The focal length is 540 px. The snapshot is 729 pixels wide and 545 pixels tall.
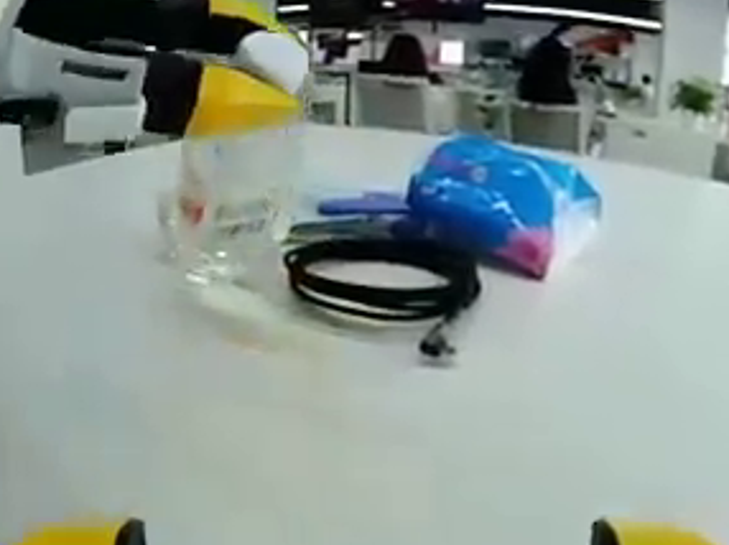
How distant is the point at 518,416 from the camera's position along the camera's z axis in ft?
0.78

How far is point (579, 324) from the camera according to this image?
12.92 inches

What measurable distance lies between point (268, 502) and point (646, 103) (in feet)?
20.02

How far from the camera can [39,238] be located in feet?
1.52

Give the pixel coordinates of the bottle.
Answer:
(228, 207)

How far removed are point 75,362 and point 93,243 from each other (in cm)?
22.4

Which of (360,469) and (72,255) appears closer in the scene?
(360,469)

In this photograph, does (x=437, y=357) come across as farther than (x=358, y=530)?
Yes

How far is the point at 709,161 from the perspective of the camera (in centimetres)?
311.8

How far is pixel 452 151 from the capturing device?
45.2 centimetres

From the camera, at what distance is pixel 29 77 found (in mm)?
164

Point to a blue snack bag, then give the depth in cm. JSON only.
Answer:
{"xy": [505, 202], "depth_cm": 40.7}

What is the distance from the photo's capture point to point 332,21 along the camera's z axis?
4.24 metres

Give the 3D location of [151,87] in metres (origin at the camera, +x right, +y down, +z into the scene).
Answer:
(-0.082, -0.072, 0.190)

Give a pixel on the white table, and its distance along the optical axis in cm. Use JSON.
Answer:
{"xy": [513, 508], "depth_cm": 18.3}

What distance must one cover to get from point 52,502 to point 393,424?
0.15 meters

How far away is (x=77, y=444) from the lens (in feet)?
0.66

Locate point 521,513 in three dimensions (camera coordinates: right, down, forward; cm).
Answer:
(5.8, 8.9, 18.1)

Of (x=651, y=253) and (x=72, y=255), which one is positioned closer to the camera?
(x=72, y=255)

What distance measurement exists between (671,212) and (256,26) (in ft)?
2.04

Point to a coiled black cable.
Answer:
[383,278]
